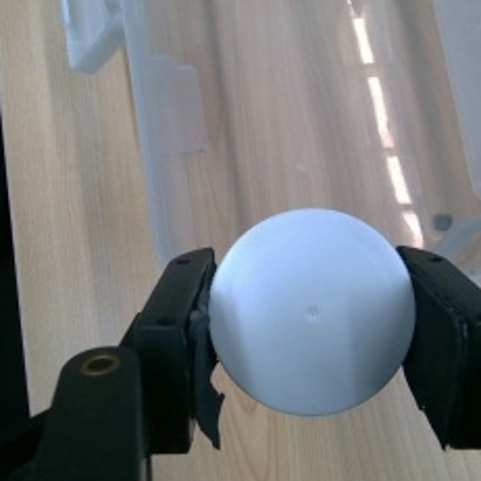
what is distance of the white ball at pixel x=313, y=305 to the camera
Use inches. 3.4 in.
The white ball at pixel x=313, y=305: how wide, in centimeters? 3.9 cm.
